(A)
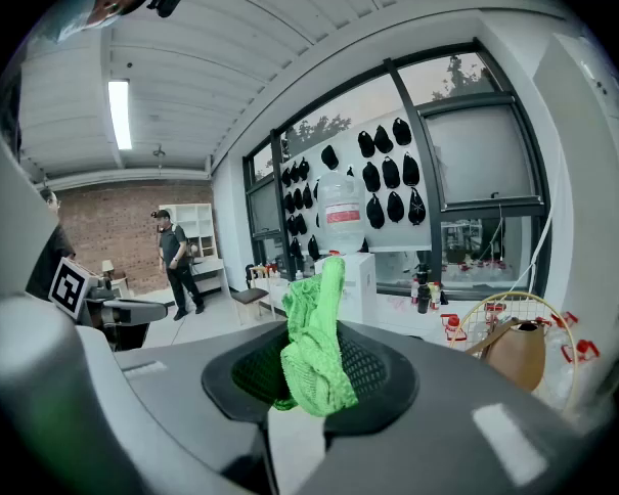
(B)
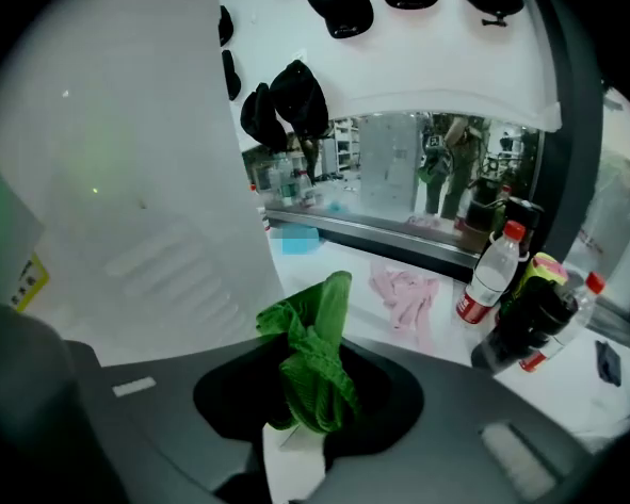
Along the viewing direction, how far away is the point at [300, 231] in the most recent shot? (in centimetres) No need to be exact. 60 centimeters
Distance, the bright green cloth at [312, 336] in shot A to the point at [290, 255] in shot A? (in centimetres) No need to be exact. 205 centimeters
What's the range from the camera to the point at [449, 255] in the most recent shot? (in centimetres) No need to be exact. 36 centimeters
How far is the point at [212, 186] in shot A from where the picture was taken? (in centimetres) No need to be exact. 327 centimeters
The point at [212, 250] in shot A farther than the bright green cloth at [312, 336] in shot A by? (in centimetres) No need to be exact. 303 centimeters
